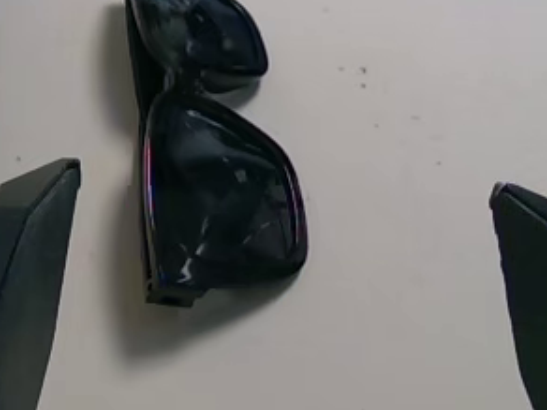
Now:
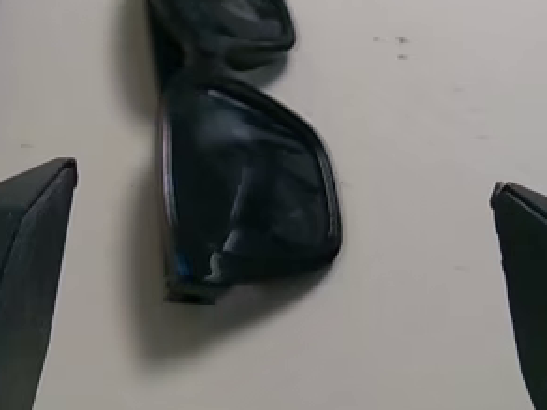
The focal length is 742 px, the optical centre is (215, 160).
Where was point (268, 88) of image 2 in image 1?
[241, 110]
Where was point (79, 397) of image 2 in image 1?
[62, 390]
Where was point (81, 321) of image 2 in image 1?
[64, 320]
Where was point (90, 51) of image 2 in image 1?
[75, 70]
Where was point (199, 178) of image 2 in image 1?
[178, 190]
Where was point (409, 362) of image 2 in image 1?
[365, 363]
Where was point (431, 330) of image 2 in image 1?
[386, 335]
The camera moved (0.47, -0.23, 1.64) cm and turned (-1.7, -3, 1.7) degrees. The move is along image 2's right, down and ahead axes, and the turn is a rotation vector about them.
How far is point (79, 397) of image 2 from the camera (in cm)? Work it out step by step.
Same point in image 1: (62, 390)
Lens distortion: small
With the camera's turn undone = (62, 390) rotated by (1.7, 3, -1.7) degrees = (110, 368)
Shift in x = 110 - 79 = 31 px
Pixels from centre = 110 - 215 = -105 px
Depth = (focal length * move right - pixels from centre * move ahead) / shift = (742 * 0.47 - (-105) * 1.64) / 31 = (348.74 - (-172.2)) / 31 = 520.94 / 31 = 16.8 cm
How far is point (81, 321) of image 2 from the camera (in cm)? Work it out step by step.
Same point in image 1: (64, 320)
Lens distortion: small
With the camera's turn undone = (64, 320) rotated by (1.7, 3, -1.7) degrees = (109, 300)
Shift in x = 109 - 81 = 28 px
Pixels from centre = 109 - 215 = -106 px
Depth = (focal length * move right - pixels from centre * move ahead) / shift = (742 * 0.47 - (-106) * 1.64) / 28 = (348.74 - (-173.84)) / 28 = 522.58 / 28 = 18.7 cm
